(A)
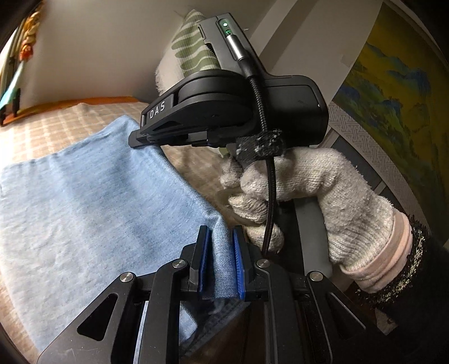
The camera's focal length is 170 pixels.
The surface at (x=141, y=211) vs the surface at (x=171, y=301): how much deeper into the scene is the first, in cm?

8.5 cm.

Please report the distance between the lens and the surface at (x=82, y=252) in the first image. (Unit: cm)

9.5 cm.

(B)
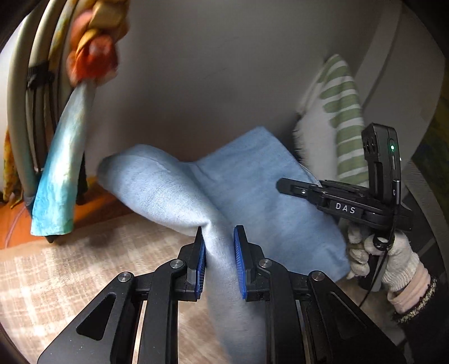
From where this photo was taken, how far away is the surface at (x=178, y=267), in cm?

7.4 cm.

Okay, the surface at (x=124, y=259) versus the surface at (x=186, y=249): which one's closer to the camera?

The surface at (x=186, y=249).

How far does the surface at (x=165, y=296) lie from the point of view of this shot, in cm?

5.4 cm.

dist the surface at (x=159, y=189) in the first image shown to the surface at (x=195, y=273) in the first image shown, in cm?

9.4 cm.

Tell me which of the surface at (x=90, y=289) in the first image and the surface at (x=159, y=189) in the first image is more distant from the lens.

The surface at (x=159, y=189) in the first image.

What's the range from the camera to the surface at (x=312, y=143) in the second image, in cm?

37.9 cm.

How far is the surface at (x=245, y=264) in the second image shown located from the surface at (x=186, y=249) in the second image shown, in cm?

3.5 cm.

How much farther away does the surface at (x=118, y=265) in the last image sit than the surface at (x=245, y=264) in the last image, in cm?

4.8 cm.

